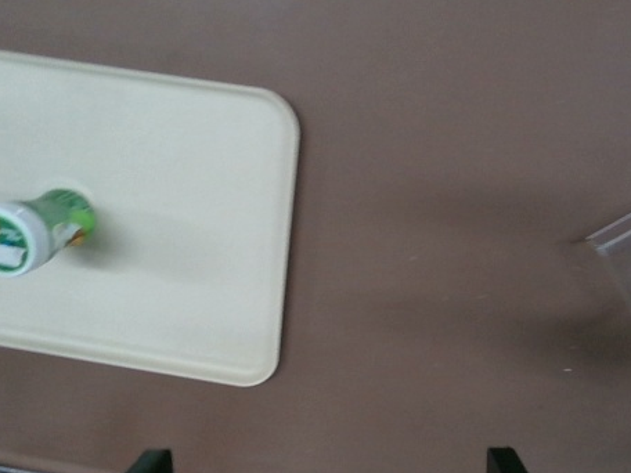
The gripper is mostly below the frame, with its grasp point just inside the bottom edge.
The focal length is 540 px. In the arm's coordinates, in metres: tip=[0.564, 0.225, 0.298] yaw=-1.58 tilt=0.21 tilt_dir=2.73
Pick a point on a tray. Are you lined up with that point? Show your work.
Tray: at (194, 199)
Going straight down, the gripper lands at: (386, 215)
Error right in the picture ≈ -0.163 m
Error up in the picture ≈ 0.014 m
Picture right, in the arm's axes = (cos(yaw), sin(yaw)) = (cos(-1.58), sin(-1.58)) = (-0.009, -1.000)
Picture up, in the arm's axes = (-sin(yaw), cos(yaw)) = (1.000, -0.009)
Move = error right * picture right + error up * picture up = -0.163 * (-0.009, -1.000) + 0.014 * (1.000, -0.009) = (0.015, 0.163) m
New position = tip + move = (0.564, 0.225) + (0.015, 0.163) = (0.579, 0.388) m
Distance to move = sqrt(0.015^2 + 0.163^2) = 0.164 m
Lined up (within 0.02 m)? 0.164 >= 0.02, so no
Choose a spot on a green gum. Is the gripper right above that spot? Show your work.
Green gum: at (21, 234)
Going straight down, the gripper lands at: (386, 215)
Error right in the picture ≈ -0.261 m
Error up in the picture ≈ 0.007 m (as if seen from straight overhead; perspective puts the point's pixel below the landing spot)
Picture right, in the arm's axes = (cos(yaw), sin(yaw)) = (cos(-1.58), sin(-1.58)) = (-0.009, -1.000)
Picture up, in the arm's axes = (-sin(yaw), cos(yaw)) = (1.000, -0.009)
Move = error right * picture right + error up * picture up = -0.261 * (-0.009, -1.000) + 0.007 * (1.000, -0.009) = (0.009, 0.261) m
New position = tip + move = (0.564, 0.225) + (0.009, 0.261) = (0.573, 0.486) m
Distance to move = sqrt(0.009^2 + 0.261^2) = 0.261 m
Lined up (within 0.02 m)? 0.261 >= 0.02, so no
